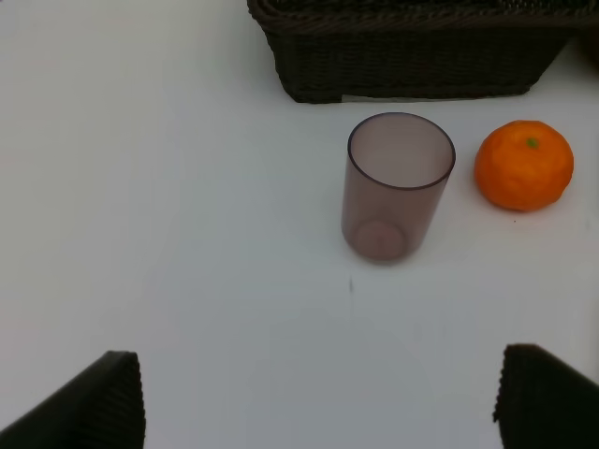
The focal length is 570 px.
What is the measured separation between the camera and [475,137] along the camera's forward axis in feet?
1.653

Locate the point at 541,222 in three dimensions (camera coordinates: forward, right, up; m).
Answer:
(0.452, 0.192, 0.000)

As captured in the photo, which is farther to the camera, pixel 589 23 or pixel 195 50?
pixel 195 50

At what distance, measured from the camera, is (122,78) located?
0.549 m

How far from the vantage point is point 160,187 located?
18.63 inches

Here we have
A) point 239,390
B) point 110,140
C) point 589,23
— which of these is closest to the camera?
point 239,390

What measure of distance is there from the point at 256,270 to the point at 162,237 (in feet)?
0.266

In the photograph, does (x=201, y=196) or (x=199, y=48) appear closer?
(x=201, y=196)

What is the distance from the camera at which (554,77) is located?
21.51 inches

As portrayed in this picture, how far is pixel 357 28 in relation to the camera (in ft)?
1.472

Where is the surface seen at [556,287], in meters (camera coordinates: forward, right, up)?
(0.419, 0.189, -0.048)

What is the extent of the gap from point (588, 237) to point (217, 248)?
11.28 inches

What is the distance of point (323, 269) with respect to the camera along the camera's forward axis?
1.406 ft

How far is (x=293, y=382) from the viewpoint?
379 mm

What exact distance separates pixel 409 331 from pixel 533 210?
0.150 m

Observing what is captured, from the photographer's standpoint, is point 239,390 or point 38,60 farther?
point 38,60

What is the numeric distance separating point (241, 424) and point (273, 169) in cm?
21.1

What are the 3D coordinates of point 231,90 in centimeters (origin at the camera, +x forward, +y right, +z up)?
(53.9, -6.2, 12.5)

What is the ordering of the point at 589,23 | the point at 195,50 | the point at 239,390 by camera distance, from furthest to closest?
the point at 195,50, the point at 589,23, the point at 239,390

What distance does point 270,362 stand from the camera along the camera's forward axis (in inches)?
15.25

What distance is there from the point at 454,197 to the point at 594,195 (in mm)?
113

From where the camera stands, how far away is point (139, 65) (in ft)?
1.832

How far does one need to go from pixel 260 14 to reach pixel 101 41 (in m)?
0.212
